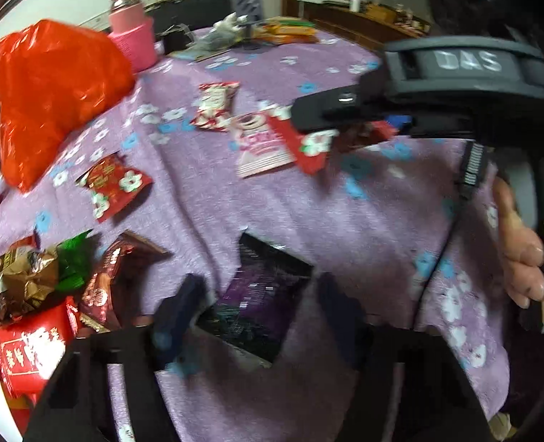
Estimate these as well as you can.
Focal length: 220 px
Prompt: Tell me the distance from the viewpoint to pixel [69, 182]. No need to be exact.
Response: 0.15 meters from the camera.

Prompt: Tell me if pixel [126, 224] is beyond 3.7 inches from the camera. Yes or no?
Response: Yes

